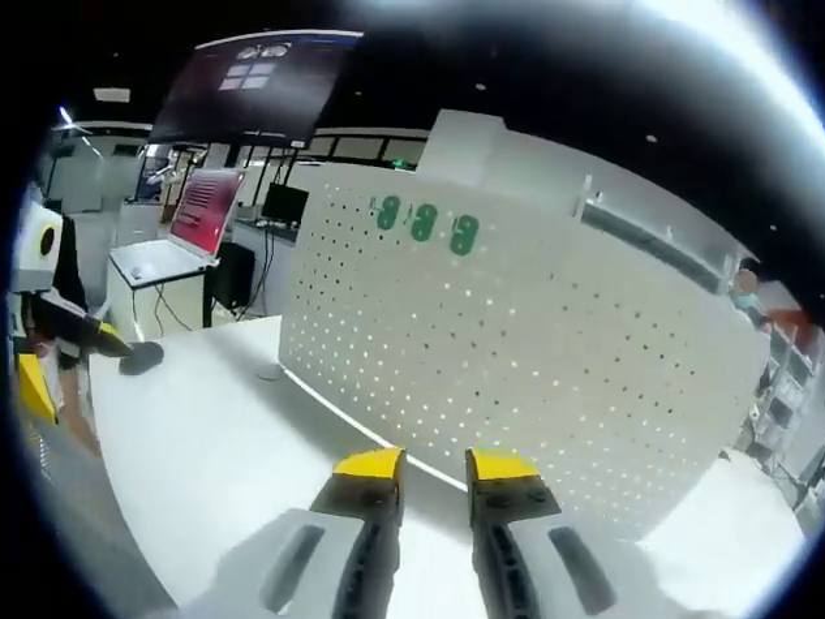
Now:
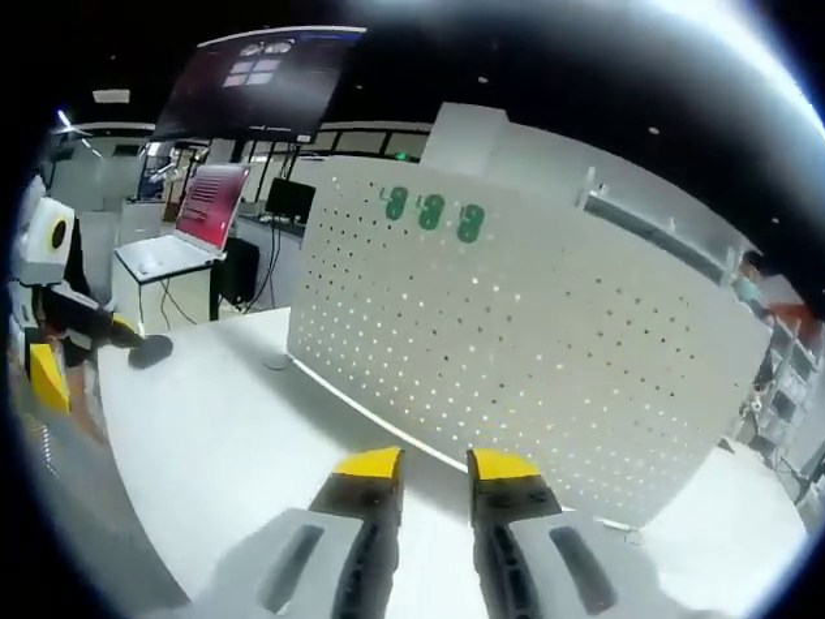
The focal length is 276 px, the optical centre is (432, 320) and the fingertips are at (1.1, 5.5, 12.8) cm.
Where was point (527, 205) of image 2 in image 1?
[522, 216]
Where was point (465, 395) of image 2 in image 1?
[458, 411]
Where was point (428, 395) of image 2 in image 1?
[419, 410]
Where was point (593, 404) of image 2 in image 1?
[589, 421]
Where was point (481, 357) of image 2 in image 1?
[474, 373]
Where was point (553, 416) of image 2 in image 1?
[548, 433]
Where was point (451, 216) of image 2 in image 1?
[444, 228]
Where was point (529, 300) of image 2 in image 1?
[524, 314]
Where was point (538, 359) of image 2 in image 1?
[534, 375]
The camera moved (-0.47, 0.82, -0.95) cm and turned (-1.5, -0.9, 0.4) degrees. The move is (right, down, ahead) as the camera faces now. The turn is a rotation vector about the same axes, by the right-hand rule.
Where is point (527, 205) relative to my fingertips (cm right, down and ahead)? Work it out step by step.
Same point in image 1: (522, 216)
Lens distortion: small
Corrected for the turn = (522, 216) rotated by (1.5, 0.9, -0.4) degrees = (527, 206)
Disparity in y = 206 - 205 = 1 px, too small to triangulate
Depth ≈ 26.7 cm
Right of the camera ≈ 10.2 cm
Down from the camera ≈ -12.4 cm
Offset = (right, down, depth) - fingertips = (10.2, -12.4, 26.7) - (1.1, 5.5, 12.8) = (9.1, -17.9, 13.9) cm
Between the fingers? no
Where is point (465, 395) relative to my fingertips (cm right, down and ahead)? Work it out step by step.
Same point in image 1: (458, 411)
Lens distortion: small
Corrected for the turn = (458, 411) rotated by (1.5, 0.9, -0.4) degrees = (463, 403)
Disparity in y = 403 - 395 = 8 px, too small to triangulate
Depth ≈ 33.6 cm
Right of the camera ≈ 4.2 cm
Down from the camera ≈ 9.5 cm
Offset = (right, down, depth) - fingertips = (4.2, 9.5, 33.6) - (1.1, 5.5, 12.8) = (3.1, 4.0, 20.8) cm
Between the fingers? no
